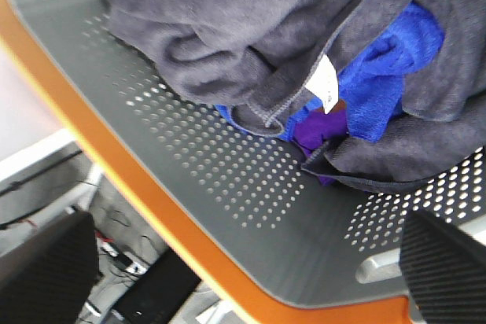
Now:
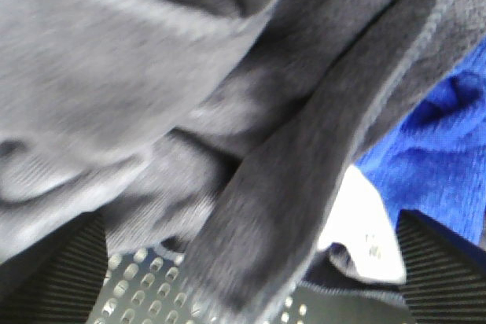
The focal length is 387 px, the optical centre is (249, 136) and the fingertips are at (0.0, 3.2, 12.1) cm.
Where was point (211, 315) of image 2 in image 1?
[256, 112]
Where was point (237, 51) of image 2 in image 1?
[291, 2]
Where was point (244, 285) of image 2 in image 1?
[272, 102]
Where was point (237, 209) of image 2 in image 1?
[277, 77]
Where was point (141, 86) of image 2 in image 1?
[251, 10]
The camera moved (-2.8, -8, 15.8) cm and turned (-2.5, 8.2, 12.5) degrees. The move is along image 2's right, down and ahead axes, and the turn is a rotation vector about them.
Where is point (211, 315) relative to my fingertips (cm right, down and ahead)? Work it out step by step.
Same point in image 1: (256, 112)
Lens distortion: small
With the camera's turn undone = (256, 112) rotated by (2.5, -8.2, -12.5) degrees = (193, 100)
Shift in y = 100 − 315 = -215 px
Pixels from centre = 100 − 136 = -36 px
Depth = (focal length × move down − pixels from centre × move ahead) / shift = (387 × (-8) − (-36) × 15.8) / (-215) = (-3096 − (-568.8)) / (-215) = -2527.2 / (-215) = 11.8 cm
Right of the camera = (x − centre x) × depth / focal length = (211 − 249) × 11.8 / 387 = -1.2 cm
Down from the camera = (y − centre y) × depth / focal length = (315 − 136) × 11.8 / 387 = 5.5 cm
Offset = (right, down, depth) − fingertips = (-1.2, 5.5, 11.8) − (0.0, 3.2, 12.1) = (-1.2, 2.3, -0.3) cm
Would closing now pinch that exact spot? no
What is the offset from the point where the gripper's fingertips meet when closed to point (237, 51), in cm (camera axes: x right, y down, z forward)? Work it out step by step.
Same point in image 1: (291, 2)
Lens distortion: small
With the camera's turn undone = (291, 2) rotated by (2.5, -8.2, -12.5) degrees = (204, -17)
Shift in y = -17 − 51 = -68 px
Pixels from centre = -17 − 136 = -153 px
Depth = (focal length × move down − pixels from centre × move ahead) / shift = (387 × (-8) − (-153) × 15.8) / (-68) = (-3096 − (-2417.4)) / (-68) = -678.6 / (-68) = 10.0 cm
Right of the camera = (x − centre x) × depth / focal length = (237 − 249) × 10.0 / 387 = -0.3 cm
Down from the camera = (y − centre y) × depth / focal length = (51 − 136) × 10.0 / 387 = -2.2 cm
Offset = (right, down, depth) − fingertips = (-0.3, -2.2, 10.0) − (0.0, 3.2, 12.1) = (-0.3, -5.4, -2.1) cm
Would closing now pinch that exact spot? no
